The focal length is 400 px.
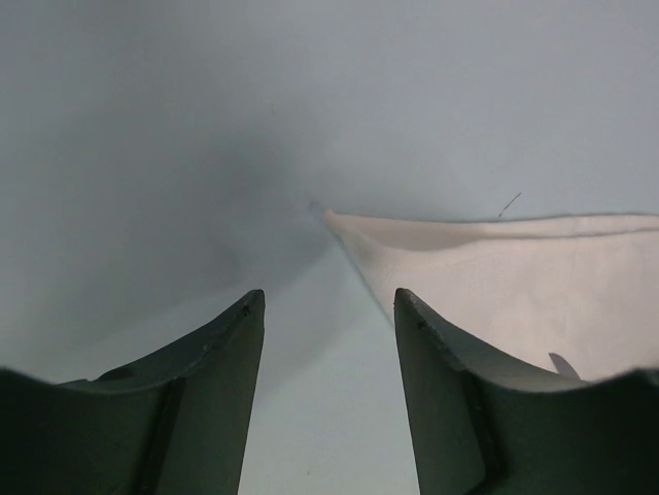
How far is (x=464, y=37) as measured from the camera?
205 millimetres

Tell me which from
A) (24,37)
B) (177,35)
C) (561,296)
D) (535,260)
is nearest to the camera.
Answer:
(24,37)

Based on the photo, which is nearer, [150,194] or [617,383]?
[617,383]

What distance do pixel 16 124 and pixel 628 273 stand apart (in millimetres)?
443

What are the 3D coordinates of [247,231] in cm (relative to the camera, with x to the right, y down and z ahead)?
(-3.3, -0.7, 15.5)

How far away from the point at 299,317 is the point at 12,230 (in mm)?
103

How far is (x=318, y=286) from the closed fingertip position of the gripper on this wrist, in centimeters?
2.8

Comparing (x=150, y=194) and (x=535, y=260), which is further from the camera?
(x=535, y=260)

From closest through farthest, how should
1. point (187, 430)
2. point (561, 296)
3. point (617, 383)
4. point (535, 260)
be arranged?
point (617, 383) → point (187, 430) → point (535, 260) → point (561, 296)

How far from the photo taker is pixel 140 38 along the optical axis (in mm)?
125

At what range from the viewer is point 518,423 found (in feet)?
0.171

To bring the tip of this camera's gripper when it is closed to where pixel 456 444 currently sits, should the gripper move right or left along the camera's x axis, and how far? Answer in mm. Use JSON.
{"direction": "right", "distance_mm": 26}

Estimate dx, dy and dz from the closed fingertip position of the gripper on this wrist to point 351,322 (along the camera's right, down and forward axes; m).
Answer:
(0.011, 0.016, 0.041)

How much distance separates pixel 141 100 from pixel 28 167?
38 mm

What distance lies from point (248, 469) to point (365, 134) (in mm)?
154

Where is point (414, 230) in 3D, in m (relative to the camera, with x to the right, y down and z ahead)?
(0.041, -0.010, 0.202)

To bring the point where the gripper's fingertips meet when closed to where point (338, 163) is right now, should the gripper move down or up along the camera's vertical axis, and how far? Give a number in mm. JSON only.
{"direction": "up", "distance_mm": 55}

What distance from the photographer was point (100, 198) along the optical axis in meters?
0.126

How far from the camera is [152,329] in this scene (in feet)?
0.461

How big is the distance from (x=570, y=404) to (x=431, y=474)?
0.205ft

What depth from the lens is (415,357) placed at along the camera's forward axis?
0.372ft

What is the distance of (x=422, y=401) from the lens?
4.15 inches

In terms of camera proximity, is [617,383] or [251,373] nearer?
[617,383]

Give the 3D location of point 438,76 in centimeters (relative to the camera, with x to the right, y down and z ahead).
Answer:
(5.2, -8.6, 19.9)

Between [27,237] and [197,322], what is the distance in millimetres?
59

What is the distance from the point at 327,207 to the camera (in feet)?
0.570

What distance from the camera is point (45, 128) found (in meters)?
0.116
